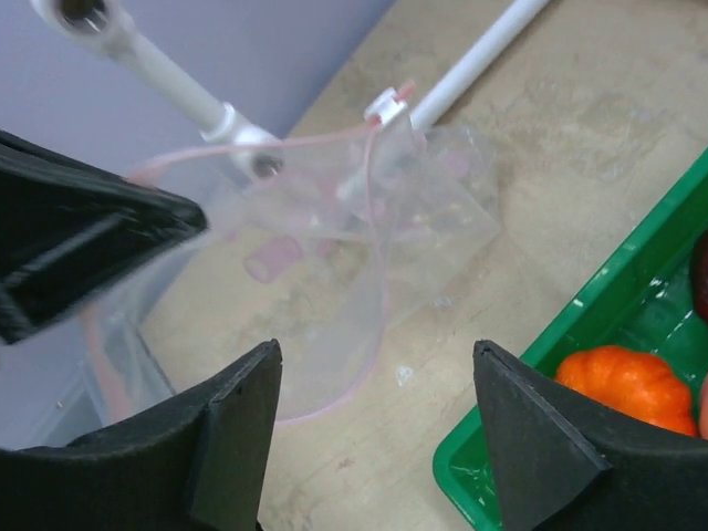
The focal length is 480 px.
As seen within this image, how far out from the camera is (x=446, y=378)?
0.383 metres

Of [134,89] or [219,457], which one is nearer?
[219,457]

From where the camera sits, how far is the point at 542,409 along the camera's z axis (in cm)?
8.6

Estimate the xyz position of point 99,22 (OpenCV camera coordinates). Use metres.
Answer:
(-0.138, -0.132, 0.269)

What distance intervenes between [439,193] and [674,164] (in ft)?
0.630

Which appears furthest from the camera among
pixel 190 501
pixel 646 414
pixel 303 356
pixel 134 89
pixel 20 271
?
pixel 134 89

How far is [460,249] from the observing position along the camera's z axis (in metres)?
0.425

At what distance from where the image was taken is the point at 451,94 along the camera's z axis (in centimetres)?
47.9

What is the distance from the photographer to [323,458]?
410 millimetres

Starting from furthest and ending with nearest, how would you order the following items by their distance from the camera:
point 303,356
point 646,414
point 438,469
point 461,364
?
1. point 303,356
2. point 461,364
3. point 438,469
4. point 646,414

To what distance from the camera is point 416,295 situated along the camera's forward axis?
430 millimetres

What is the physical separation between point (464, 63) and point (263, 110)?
0.261 metres

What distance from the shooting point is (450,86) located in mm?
478

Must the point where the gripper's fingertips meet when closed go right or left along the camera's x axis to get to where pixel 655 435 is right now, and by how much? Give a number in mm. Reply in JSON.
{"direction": "right", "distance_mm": 39}

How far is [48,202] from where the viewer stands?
177 millimetres

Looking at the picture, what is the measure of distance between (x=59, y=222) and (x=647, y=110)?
1.392 feet

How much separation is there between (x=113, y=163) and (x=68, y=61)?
10.6cm

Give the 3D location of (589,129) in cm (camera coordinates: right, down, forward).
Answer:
(20.5, -11.8, 40.7)

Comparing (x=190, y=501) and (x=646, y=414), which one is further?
(x=646, y=414)

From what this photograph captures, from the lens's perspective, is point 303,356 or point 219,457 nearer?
point 219,457

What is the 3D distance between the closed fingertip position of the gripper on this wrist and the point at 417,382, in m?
0.261

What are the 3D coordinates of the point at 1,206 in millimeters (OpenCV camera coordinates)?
(-119, -20, 169)

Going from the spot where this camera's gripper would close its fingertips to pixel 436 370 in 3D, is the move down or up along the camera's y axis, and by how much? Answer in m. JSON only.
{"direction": "down", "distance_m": 0.058}

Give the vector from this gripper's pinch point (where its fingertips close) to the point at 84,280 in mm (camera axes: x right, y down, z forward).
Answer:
(-114, -22, 49)

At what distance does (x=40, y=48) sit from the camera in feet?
1.503

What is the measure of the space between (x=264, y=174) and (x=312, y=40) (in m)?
0.312

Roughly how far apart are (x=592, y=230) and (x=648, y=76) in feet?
0.500
